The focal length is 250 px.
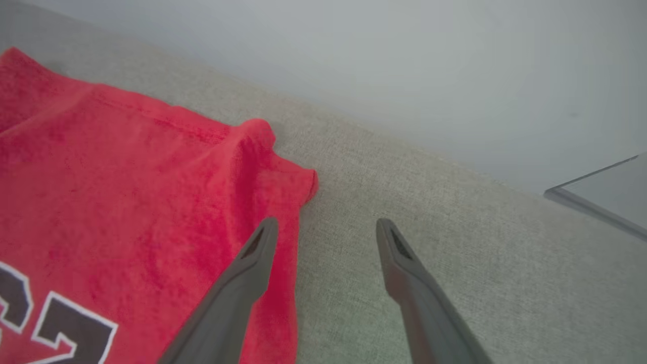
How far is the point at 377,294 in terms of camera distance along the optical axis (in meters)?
0.154

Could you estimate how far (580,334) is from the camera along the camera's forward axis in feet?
0.541

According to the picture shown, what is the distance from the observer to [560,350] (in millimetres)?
161

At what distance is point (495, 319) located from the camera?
159mm

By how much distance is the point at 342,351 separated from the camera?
14.4cm

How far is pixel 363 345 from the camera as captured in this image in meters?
0.146
